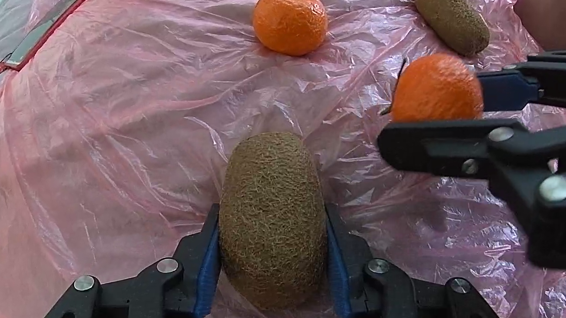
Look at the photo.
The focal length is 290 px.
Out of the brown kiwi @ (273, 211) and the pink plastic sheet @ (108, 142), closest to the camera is the brown kiwi.
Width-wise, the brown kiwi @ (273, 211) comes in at 37mm.
